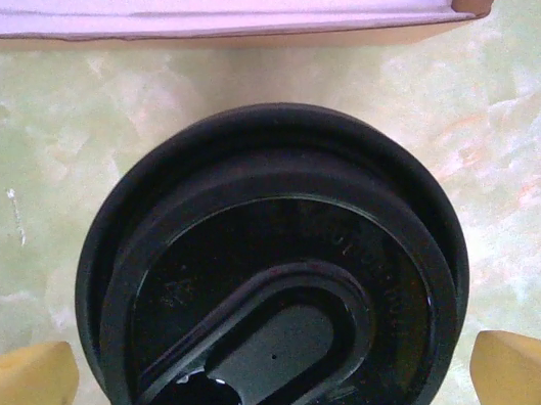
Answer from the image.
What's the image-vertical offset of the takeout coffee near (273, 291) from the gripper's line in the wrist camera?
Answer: 27 mm up
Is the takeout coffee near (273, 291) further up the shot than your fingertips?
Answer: yes
